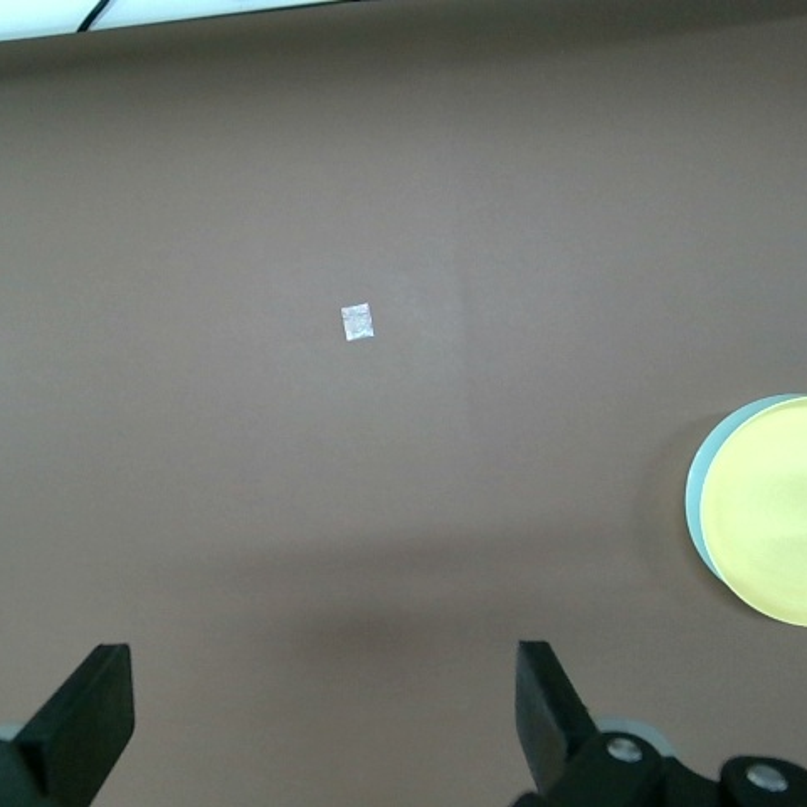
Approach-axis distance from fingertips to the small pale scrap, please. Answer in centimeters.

41.1 cm.

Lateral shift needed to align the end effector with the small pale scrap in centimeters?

Right by 0.3 cm.

